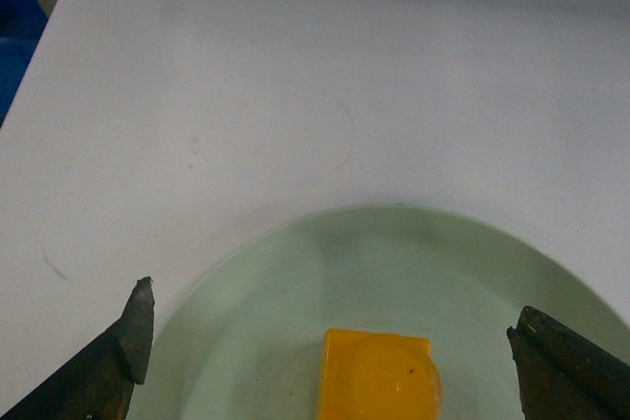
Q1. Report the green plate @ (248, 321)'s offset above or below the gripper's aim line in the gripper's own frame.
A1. down 0.041 m

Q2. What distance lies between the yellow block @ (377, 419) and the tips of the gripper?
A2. 0.026 m

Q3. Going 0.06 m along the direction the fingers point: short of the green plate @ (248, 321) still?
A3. nope

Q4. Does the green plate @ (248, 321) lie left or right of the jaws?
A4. left

